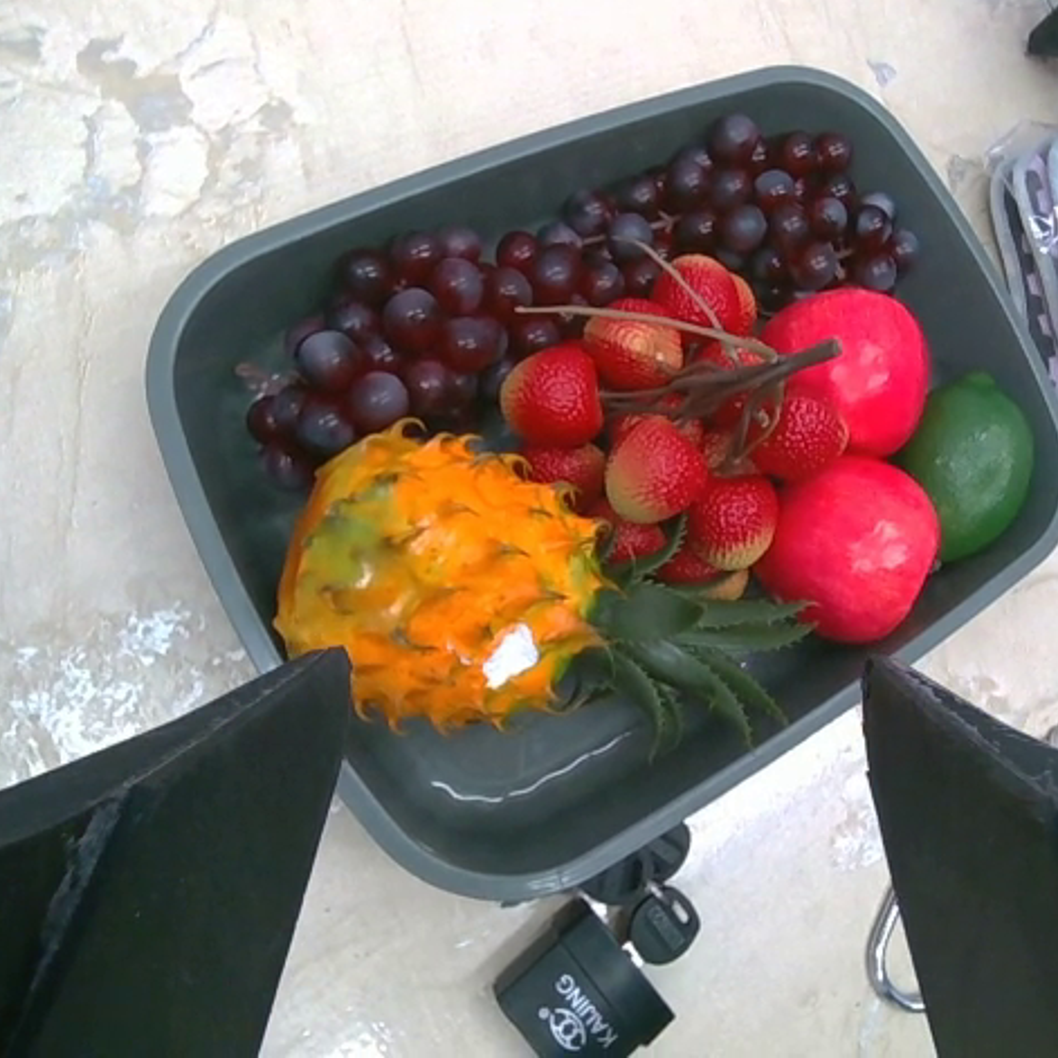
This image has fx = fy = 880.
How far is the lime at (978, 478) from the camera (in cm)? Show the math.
True size ≈ 7.1 cm
Edge pixels: (939, 386), (1001, 531)
Size in pixels = √((1001 − 939)² + (531 − 386)²) = 158 px
Depth = focal length × true size / size in pixels = 880 × 7.1 / 158 = 39.5 cm
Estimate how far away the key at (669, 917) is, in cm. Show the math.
True size ≈ 2.8 cm
Edge pixels: (641, 953), (686, 897)
Size in pixels = √((686 − 641)² + (953 − 897)²) = 72 px
Depth = focal length × true size / size in pixels = 880 × 2.8 / 72 = 34.2 cm
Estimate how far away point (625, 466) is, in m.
0.319
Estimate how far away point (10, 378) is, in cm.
32.9
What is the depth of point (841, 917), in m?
0.391
